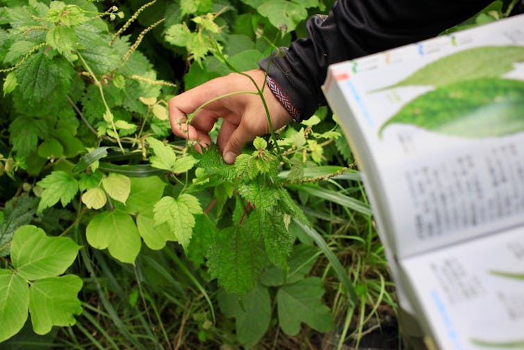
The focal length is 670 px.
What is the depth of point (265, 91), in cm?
73.7
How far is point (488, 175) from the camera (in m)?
0.523
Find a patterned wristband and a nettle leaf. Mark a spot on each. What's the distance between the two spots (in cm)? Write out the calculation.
Patterned wristband: at (283, 99), depth ~ 73.7 cm
Nettle leaf: at (237, 257), depth ~ 77.2 cm
Gap in the image plane ~ 18.7 cm
Depth gap = 77.2 - 73.7 = 3.5 cm
Total distance = sqrt(gap in the image plane**2 + depth gap**2) = sqrt(18.7**2 + 3.5**2) = 19.0 cm
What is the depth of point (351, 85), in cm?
54.9
